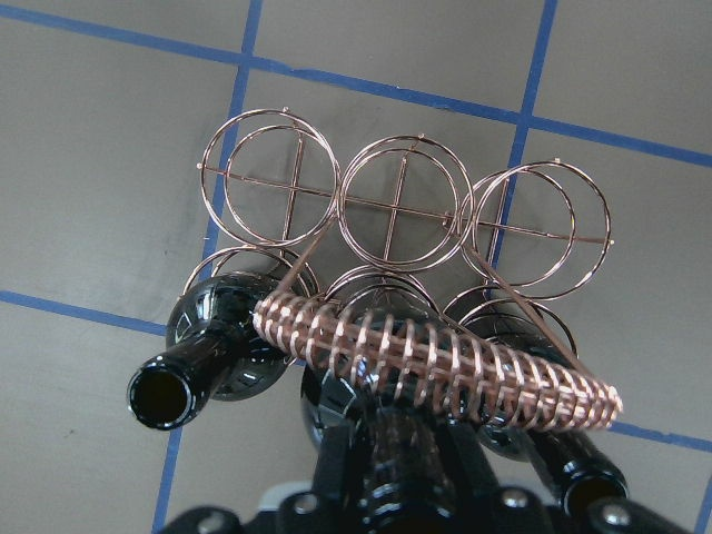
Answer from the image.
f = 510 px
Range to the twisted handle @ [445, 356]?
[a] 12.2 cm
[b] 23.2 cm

[a]

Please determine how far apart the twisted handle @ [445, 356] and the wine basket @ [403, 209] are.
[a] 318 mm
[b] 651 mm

[a]

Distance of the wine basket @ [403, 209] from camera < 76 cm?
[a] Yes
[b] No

[a]

